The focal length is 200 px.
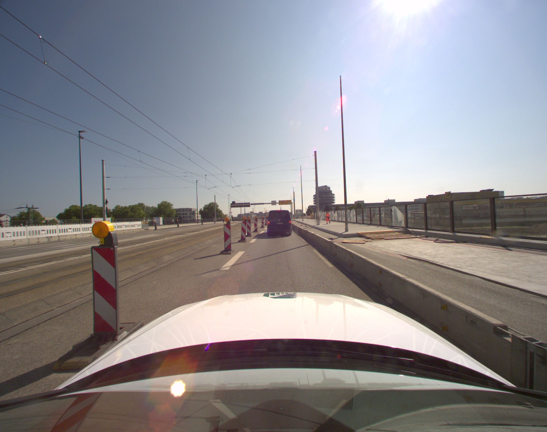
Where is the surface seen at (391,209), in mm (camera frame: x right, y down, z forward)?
(9796, -481, 17562)

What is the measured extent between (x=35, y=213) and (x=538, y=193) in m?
64.2

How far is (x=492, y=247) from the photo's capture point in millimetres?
8248

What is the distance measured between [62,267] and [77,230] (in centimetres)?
1912

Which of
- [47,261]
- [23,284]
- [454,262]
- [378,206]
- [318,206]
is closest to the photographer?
[23,284]

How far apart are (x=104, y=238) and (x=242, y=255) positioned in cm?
1883

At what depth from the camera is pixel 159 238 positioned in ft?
49.1

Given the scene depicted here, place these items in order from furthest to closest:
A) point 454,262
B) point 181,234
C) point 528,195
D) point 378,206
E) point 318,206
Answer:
point 318,206
point 378,206
point 181,234
point 528,195
point 454,262

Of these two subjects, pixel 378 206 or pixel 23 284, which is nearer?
pixel 23 284

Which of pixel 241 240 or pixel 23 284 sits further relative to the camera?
pixel 241 240

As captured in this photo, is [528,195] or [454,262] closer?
[454,262]

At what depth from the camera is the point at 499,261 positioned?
6408 millimetres

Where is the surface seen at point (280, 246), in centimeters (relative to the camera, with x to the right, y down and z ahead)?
(16, 153, 1001)

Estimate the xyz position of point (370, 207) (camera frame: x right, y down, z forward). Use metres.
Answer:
(9.77, -0.71, 21.53)

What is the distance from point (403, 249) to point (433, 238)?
3.95 meters

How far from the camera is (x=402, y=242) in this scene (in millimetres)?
10880

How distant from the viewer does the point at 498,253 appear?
7419mm

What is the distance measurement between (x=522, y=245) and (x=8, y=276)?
16667 millimetres

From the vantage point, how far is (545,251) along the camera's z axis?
23.9 ft

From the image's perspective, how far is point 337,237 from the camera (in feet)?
47.3

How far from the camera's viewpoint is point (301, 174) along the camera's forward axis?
149 feet

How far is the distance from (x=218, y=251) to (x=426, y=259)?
799 cm

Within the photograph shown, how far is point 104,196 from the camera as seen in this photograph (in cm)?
2731
